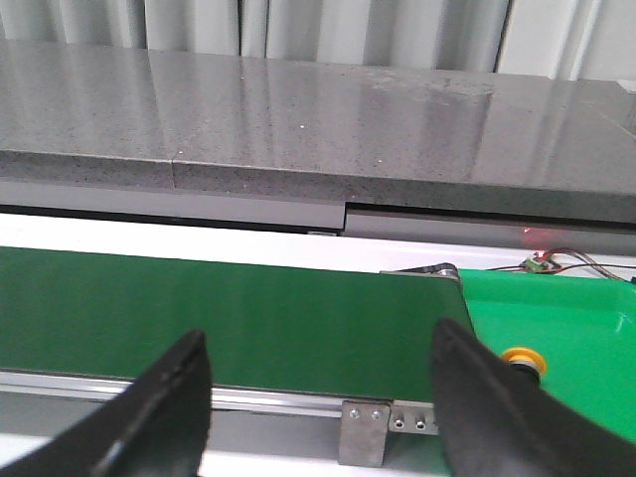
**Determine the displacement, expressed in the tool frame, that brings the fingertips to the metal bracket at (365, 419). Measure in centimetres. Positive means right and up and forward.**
+3.2, -18.4, +18.6

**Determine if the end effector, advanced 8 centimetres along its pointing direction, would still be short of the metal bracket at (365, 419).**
yes

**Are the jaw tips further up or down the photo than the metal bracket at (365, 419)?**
up

